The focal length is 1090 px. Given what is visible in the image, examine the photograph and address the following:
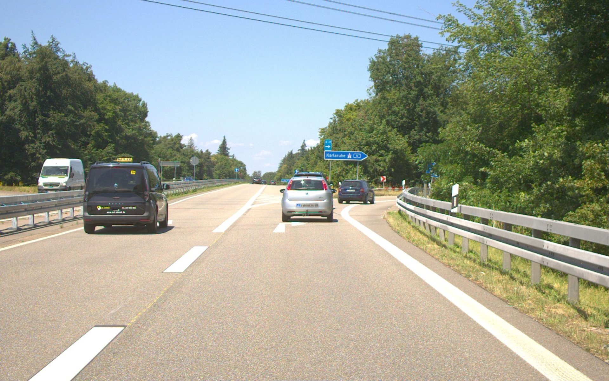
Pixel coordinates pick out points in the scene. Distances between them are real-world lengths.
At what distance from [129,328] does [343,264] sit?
789 centimetres

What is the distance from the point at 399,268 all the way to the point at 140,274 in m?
4.21

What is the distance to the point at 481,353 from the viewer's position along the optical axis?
9.29 meters

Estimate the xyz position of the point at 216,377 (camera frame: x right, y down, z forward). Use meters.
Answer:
(-0.66, 1.44, 8.27)

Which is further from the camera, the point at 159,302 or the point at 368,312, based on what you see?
the point at 159,302

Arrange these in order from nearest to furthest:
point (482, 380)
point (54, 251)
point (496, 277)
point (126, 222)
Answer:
point (482, 380), point (496, 277), point (54, 251), point (126, 222)

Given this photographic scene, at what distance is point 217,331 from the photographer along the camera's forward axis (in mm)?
10483

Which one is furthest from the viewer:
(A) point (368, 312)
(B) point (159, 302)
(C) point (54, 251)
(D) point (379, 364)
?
(C) point (54, 251)

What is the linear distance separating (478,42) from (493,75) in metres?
1.06

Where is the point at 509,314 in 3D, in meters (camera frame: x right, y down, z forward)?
(2.27, 1.39, 11.91)

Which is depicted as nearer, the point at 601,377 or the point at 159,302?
the point at 601,377

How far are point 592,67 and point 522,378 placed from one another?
14.2 m

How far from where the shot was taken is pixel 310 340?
10.0m

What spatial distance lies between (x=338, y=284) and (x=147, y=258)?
17.9 ft

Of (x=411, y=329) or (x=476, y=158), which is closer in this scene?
(x=411, y=329)

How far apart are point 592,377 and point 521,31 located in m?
25.9

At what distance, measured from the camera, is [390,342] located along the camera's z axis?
991cm

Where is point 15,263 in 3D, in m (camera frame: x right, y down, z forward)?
(-4.85, 1.29, 18.37)

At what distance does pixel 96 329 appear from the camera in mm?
10579

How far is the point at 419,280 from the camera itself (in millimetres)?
15677

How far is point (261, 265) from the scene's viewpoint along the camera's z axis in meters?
18.0

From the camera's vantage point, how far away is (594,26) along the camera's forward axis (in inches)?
834

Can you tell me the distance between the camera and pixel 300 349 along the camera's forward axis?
9.45 metres
